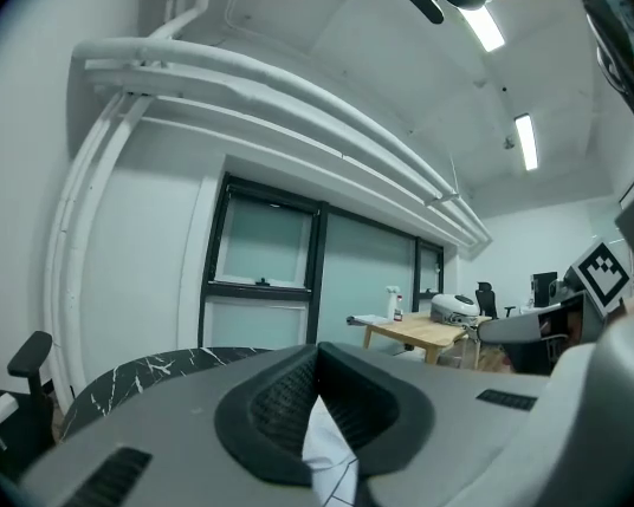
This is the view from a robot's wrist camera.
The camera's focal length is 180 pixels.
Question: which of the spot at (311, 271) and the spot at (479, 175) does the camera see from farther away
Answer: Probably the spot at (479, 175).

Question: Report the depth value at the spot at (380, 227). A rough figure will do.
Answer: About 2.1 m from the camera.

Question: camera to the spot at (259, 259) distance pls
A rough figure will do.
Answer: I'd say 1.4 m.

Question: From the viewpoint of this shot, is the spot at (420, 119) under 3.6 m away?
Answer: Yep

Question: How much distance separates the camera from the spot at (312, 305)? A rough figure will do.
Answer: Estimated at 1.5 m.

